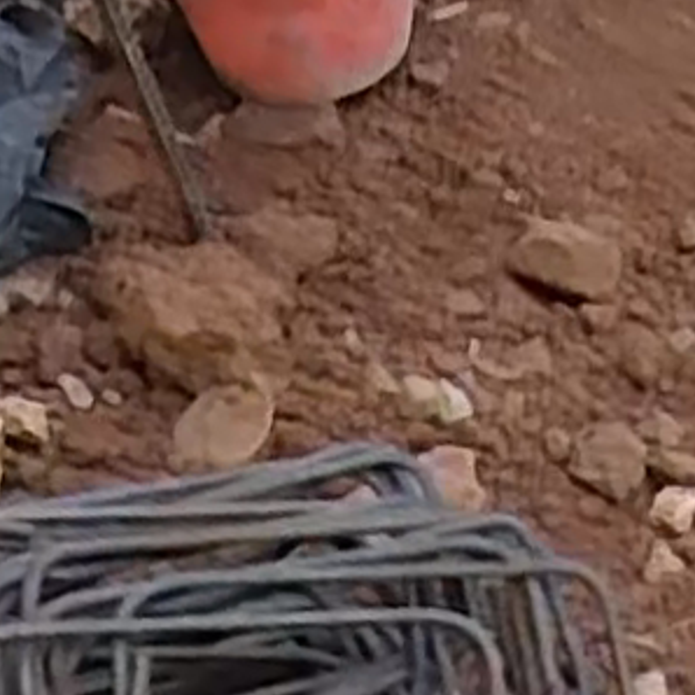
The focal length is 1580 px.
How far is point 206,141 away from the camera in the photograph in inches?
54.13

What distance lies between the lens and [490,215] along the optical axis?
1.256 meters

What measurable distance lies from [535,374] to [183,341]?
24.6 centimetres

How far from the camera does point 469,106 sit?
1373mm

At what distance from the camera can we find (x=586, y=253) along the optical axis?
3.869ft

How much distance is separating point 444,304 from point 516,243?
86 millimetres

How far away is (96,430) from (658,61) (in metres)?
0.653

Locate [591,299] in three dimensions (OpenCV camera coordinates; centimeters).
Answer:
(18.0, -3.5, 116.2)

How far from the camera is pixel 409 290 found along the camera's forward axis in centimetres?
119.0

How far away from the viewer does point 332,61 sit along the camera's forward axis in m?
1.312

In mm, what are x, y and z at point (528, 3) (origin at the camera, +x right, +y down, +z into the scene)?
(176, -336, 1520)

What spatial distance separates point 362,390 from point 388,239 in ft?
0.640

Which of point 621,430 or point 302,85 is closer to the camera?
point 621,430

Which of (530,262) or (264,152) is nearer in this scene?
(530,262)

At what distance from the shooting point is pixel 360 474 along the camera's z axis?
2.707 feet

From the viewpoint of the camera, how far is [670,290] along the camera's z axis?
1.179m

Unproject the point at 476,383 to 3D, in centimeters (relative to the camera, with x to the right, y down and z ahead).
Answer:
(9.0, 2.5, 109.8)

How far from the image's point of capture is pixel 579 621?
0.940 metres

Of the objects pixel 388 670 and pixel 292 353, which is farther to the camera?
pixel 292 353

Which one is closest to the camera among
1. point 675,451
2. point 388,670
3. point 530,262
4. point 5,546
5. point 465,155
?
point 5,546

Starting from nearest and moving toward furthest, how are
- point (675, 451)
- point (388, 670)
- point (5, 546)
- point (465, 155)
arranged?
1. point (5, 546)
2. point (388, 670)
3. point (675, 451)
4. point (465, 155)

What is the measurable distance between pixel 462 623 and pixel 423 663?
0.297 ft

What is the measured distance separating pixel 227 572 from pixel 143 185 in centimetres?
62.3
